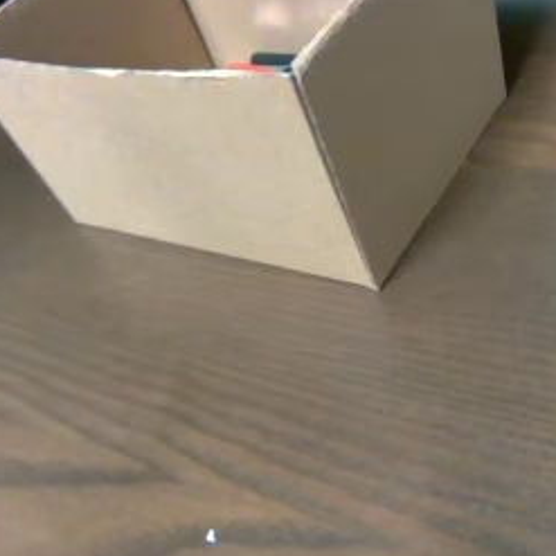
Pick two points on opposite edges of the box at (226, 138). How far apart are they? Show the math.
Physical size ≈ 21.3 cm
Opposite edges: (12, 138), (476, 138)
Size in pixels = 476 - 12 = 464 px
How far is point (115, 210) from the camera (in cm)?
35.1
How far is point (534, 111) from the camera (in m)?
0.343
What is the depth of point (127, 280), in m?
0.348
